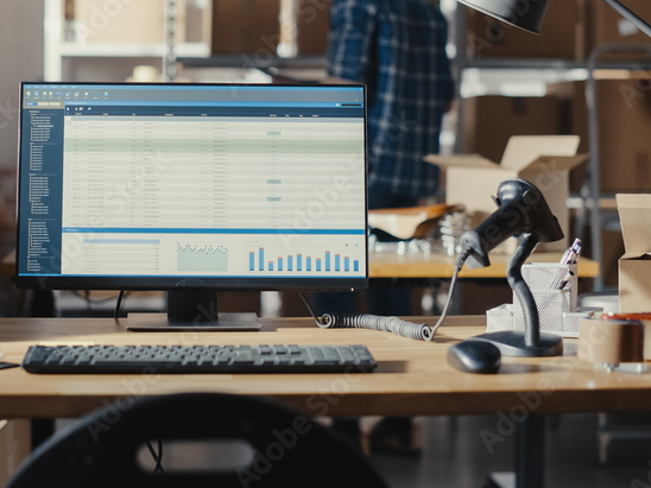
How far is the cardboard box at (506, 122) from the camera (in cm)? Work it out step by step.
Edges: (462, 128), (570, 128)
Actual size ≈ 40.4 cm
Apparent size = 570 - 462 = 108 px
Focal length ≈ 940 px
Depth = focal length * actual size / apparent size = 940 * 40.4 / 108 = 351.6 cm
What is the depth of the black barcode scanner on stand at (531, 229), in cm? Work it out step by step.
Edges: (512, 179), (512, 356)
Actual size ≈ 24.9 cm
Apparent size = 356 - 179 = 177 px
Depth = focal length * actual size / apparent size = 940 * 24.9 / 177 = 132.2 cm
